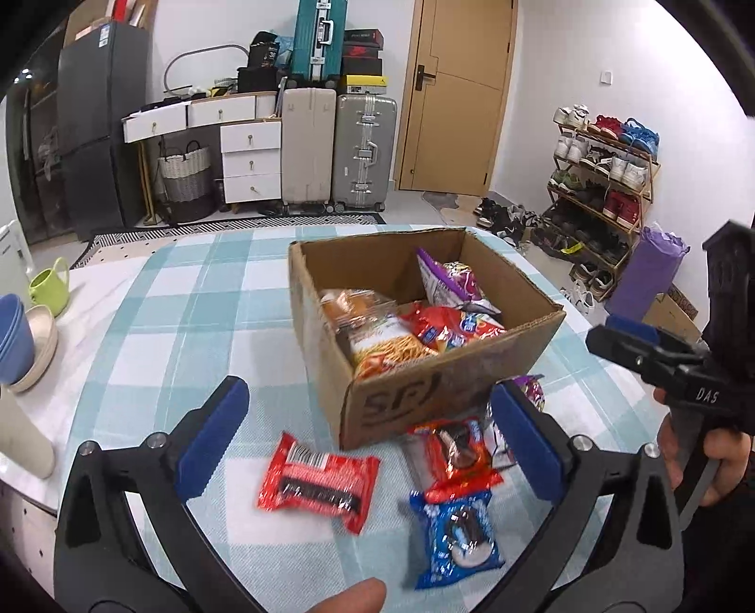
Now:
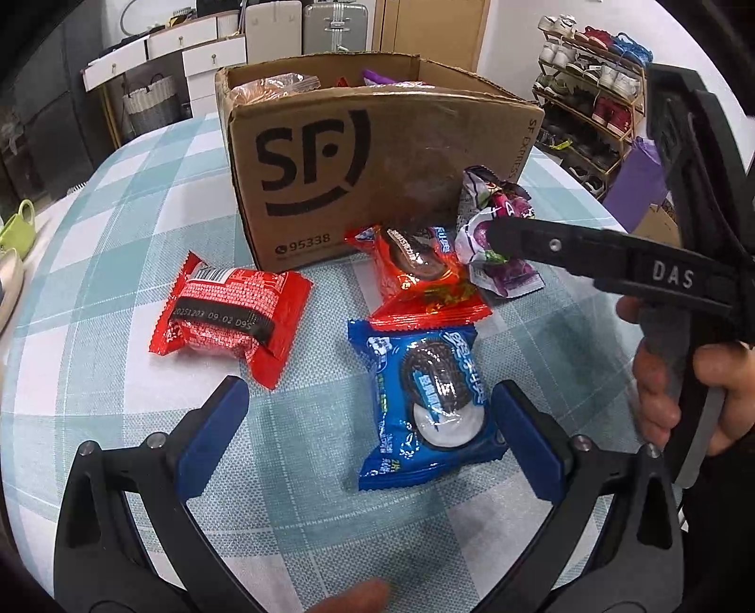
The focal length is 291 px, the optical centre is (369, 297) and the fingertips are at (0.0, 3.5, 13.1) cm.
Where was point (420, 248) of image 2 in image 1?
[461, 444]
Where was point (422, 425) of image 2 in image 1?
[456, 556]
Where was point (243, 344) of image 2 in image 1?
[343, 513]
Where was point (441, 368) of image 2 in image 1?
[469, 523]
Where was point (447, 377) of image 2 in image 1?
[472, 528]
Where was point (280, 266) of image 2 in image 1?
[357, 447]
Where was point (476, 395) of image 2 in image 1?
[488, 538]
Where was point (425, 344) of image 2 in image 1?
[461, 511]
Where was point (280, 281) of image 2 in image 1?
[363, 467]
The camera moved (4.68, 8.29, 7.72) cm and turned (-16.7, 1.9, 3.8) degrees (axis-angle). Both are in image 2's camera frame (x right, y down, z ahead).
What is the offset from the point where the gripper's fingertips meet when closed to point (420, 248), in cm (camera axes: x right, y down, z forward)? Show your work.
In image 1: (461, 444)
Lens distortion: too large to triangulate
Depth by eye ≈ 17.0 cm
Right of the camera = (x - centre x) · depth / focal length = (420 - 369) · 17.0 / 291 = 3.0 cm
Down from the camera = (y - centre y) · depth / focal length = (248 - 297) · 17.0 / 291 = -2.9 cm
From the fingertips = (right, down, depth) - fingertips = (3.0, -2.9, 17.0) - (0.0, 3.5, 13.1) = (3.0, -6.4, 3.9) cm
Between the fingers? no
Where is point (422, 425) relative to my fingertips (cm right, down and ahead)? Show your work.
In image 1: (456, 556)
Lens distortion: too large to triangulate
Depth by eye ≈ 11.9 cm
Right of the camera ≈ 2.4 cm
Down from the camera ≈ 5.7 cm
From the fingertips = (right, down, depth) - fingertips = (2.4, 5.7, 11.9) - (0.0, 3.5, 13.1) = (2.4, 2.2, -1.2) cm
Between the fingers? maybe
